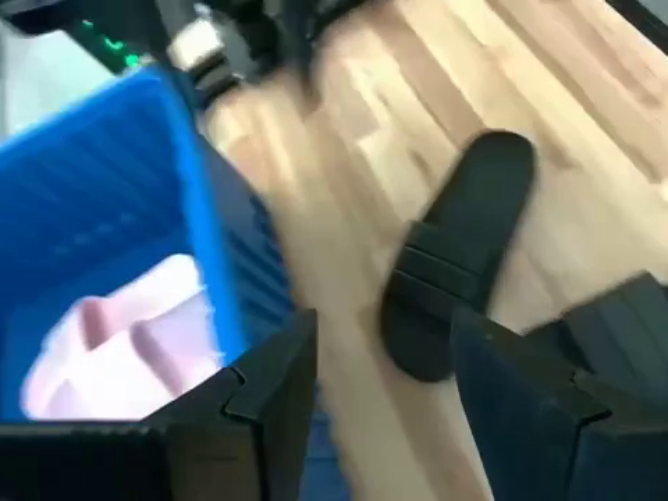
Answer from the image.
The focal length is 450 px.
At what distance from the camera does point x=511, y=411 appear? Roughly 7.5cm from the viewpoint.
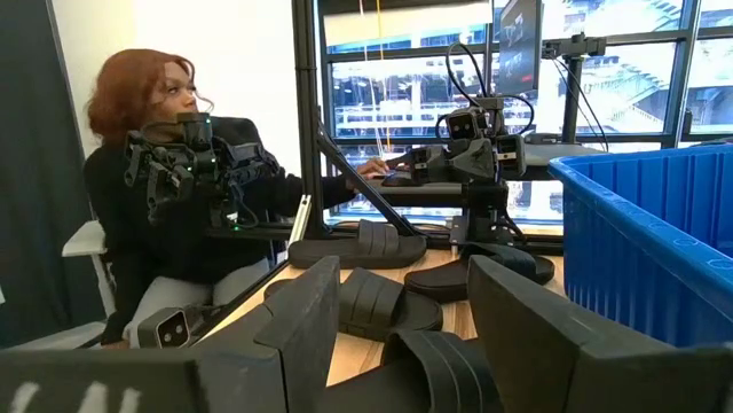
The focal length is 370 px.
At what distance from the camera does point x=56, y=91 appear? Roughly 180.1cm from the viewpoint.
